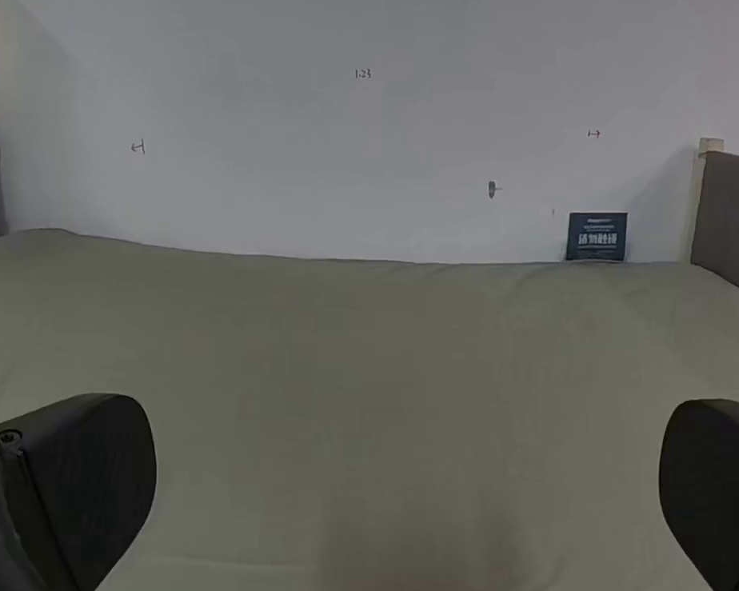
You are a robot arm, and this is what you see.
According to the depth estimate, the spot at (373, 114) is 104 cm from the camera.
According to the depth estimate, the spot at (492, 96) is 100 cm from the camera.
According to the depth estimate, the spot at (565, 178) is 107 cm from the camera.
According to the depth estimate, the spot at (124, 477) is 8 cm from the camera.
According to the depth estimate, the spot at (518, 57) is 95 cm from the camera.
